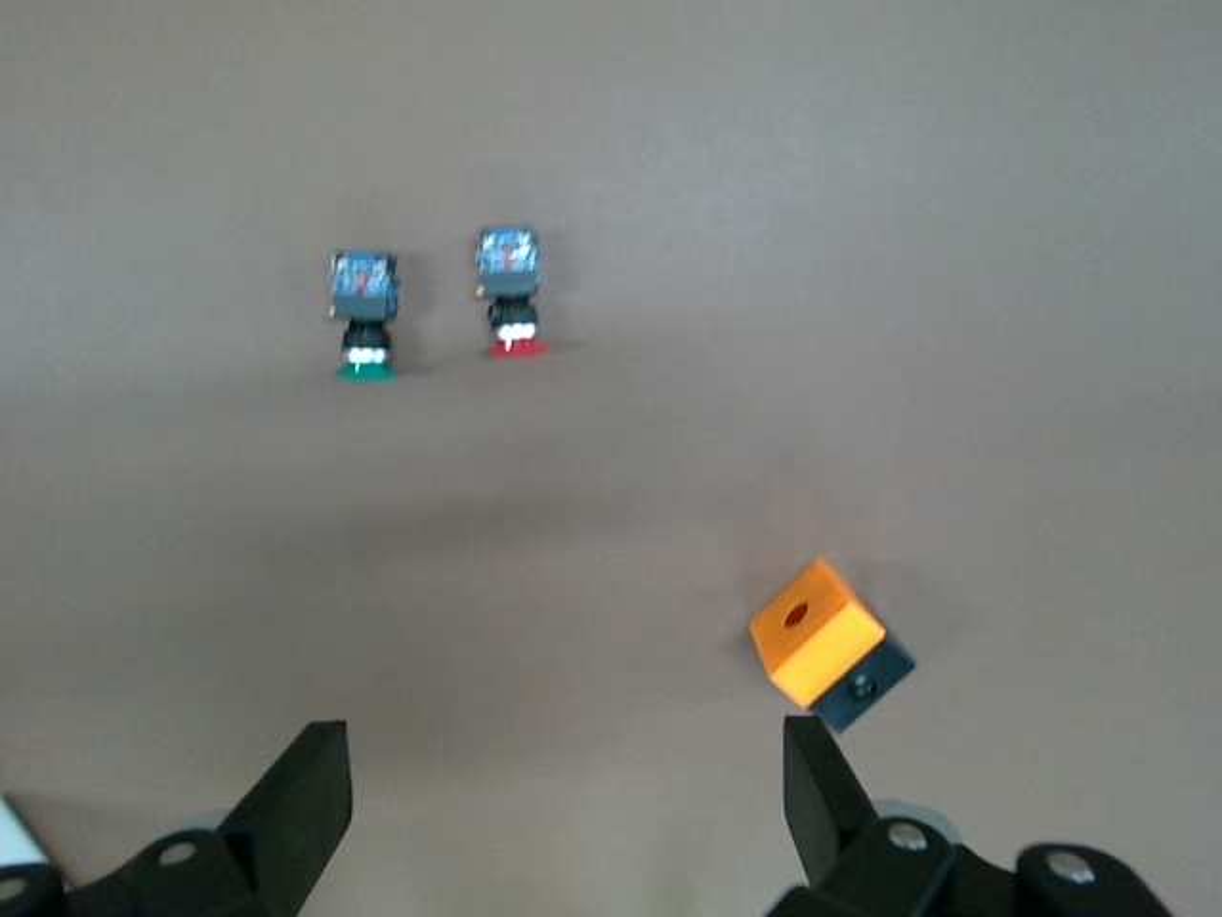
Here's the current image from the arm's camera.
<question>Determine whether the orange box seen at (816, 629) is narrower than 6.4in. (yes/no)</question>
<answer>Yes.</answer>
